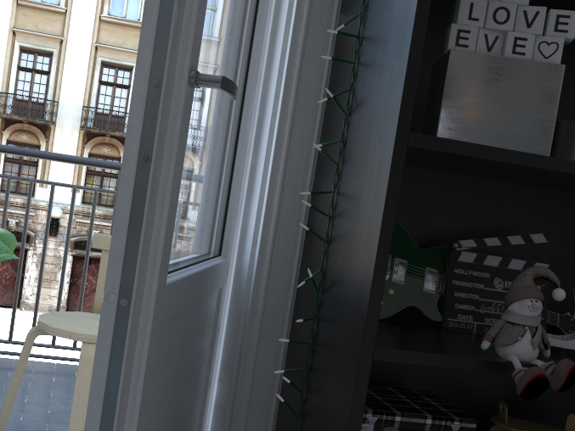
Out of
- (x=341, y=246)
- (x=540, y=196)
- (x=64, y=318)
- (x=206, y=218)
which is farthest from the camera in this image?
(x=64, y=318)

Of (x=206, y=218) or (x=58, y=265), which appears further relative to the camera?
(x=58, y=265)

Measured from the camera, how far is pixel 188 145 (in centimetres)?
104

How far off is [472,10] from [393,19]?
122 millimetres

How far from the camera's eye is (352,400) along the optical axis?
1.05 metres

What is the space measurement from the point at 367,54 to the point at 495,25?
19 cm

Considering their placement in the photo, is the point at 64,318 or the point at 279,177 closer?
the point at 279,177

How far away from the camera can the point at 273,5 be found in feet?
4.97

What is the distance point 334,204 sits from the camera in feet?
4.09

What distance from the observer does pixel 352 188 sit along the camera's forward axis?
1.18 m

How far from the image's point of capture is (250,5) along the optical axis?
1383 mm

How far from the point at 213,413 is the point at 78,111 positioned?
22382 mm

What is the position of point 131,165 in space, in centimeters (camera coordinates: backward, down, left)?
(-95, -6, 20)

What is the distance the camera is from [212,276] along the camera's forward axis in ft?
4.34

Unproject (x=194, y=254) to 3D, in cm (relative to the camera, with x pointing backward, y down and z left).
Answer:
(-120, 6, 15)

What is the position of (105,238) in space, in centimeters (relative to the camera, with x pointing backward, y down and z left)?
(-269, 8, 66)

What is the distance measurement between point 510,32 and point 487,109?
12 cm

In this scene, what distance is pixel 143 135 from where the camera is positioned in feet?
3.03

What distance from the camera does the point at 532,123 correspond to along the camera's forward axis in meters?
1.14

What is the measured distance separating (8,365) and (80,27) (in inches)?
822

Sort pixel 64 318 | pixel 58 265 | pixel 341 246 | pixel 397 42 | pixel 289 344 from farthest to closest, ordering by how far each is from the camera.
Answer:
pixel 58 265, pixel 64 318, pixel 289 344, pixel 341 246, pixel 397 42

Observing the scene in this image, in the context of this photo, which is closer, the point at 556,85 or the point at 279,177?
the point at 556,85

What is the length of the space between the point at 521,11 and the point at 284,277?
1.96 ft
